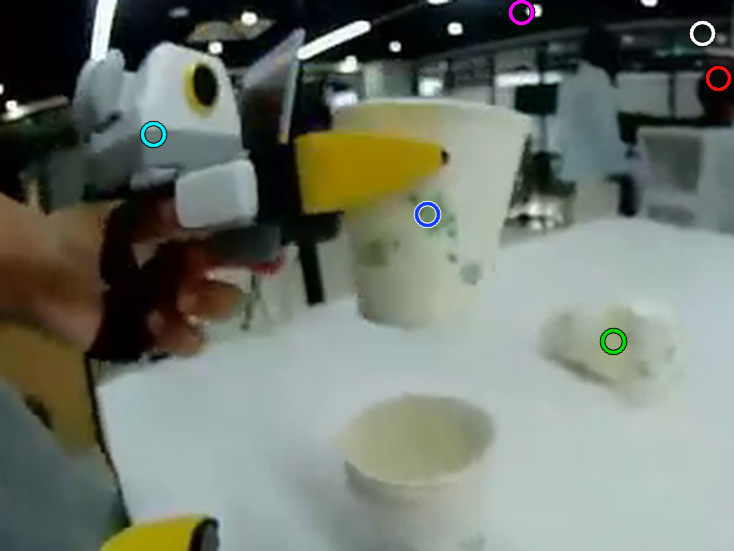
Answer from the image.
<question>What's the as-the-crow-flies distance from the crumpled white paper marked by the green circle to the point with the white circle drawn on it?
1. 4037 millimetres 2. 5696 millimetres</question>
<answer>2. 5696 millimetres</answer>
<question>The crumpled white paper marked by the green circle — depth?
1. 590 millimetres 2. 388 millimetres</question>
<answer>2. 388 millimetres</answer>
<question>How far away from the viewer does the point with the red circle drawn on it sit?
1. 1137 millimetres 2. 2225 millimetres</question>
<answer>2. 2225 millimetres</answer>
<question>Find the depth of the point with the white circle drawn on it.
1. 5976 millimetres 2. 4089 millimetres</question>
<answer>2. 4089 millimetres</answer>
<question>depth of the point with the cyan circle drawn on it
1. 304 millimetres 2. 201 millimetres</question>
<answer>2. 201 millimetres</answer>
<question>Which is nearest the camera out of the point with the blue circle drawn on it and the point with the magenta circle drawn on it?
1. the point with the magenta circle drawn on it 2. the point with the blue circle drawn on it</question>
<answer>2. the point with the blue circle drawn on it</answer>
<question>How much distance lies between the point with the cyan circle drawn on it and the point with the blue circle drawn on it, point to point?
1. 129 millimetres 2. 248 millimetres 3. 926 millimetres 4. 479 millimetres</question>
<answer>1. 129 millimetres</answer>
